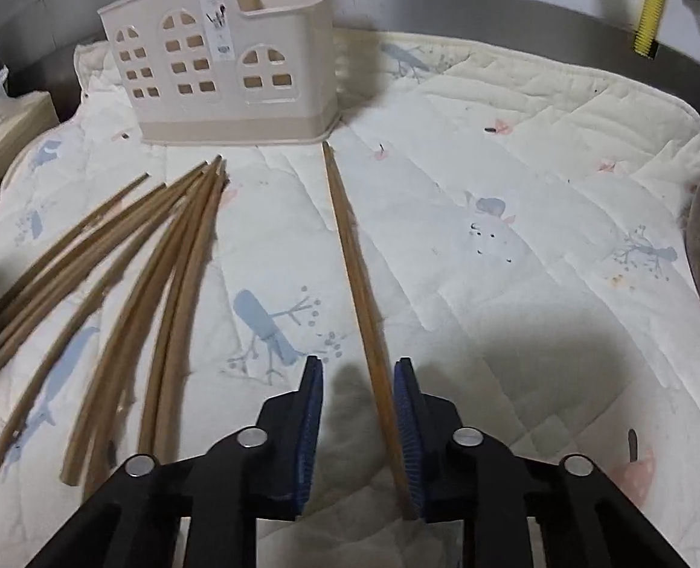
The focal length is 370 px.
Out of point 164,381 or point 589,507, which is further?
point 164,381

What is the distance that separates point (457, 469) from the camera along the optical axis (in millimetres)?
70

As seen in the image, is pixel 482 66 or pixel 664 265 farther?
pixel 482 66

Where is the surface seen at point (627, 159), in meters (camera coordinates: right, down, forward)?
(0.240, -0.106, 0.242)

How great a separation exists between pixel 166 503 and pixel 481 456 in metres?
0.068

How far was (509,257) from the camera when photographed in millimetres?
183

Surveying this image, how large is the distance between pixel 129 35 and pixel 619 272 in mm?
383

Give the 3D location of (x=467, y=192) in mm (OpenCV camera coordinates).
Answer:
(74, -57, 220)

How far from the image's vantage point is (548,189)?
220 mm

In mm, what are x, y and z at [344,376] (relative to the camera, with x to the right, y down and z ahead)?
(-2, 37, 147)

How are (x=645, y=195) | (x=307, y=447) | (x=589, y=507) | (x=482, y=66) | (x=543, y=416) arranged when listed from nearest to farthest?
(x=589, y=507) < (x=307, y=447) < (x=543, y=416) < (x=645, y=195) < (x=482, y=66)

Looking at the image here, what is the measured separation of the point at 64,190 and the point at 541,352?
0.387 m

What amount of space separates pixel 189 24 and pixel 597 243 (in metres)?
0.305

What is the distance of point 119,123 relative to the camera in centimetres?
33.0

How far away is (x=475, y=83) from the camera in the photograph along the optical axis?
273 mm

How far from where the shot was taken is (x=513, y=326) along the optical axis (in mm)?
156

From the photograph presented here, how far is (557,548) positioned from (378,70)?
34.2cm

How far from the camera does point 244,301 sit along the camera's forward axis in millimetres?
174

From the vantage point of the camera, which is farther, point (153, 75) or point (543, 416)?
point (153, 75)

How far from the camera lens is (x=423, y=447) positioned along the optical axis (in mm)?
76

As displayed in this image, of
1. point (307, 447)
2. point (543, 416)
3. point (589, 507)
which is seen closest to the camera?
point (589, 507)

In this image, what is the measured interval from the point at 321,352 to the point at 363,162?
145mm

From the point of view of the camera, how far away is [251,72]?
8.80 inches
